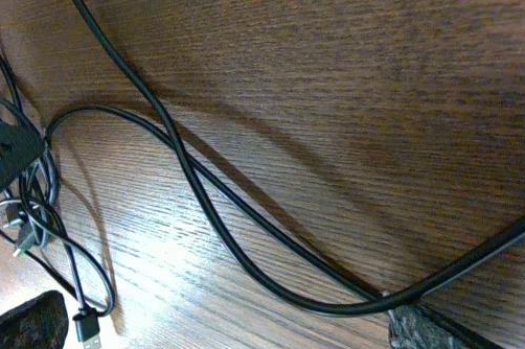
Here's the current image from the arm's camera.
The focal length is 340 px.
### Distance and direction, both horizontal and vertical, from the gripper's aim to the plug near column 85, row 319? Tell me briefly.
Roughly 0.095 m to the left and 0.096 m down.

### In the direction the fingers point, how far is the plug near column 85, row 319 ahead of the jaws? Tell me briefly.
Roughly 0.089 m ahead of the tips.

